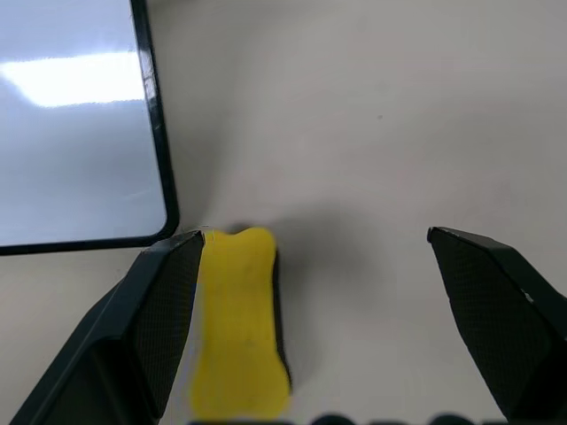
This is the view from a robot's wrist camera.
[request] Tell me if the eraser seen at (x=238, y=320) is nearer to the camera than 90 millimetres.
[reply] No.
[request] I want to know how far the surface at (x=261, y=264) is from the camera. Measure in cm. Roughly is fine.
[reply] 15 centimetres.
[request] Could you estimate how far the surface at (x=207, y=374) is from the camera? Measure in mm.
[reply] 145 millimetres.
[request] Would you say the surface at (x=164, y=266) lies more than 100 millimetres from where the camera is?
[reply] No.
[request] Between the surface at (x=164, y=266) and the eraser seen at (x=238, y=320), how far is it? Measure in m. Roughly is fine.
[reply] 0.08 metres.
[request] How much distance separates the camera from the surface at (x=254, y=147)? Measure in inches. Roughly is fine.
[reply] 6 inches.
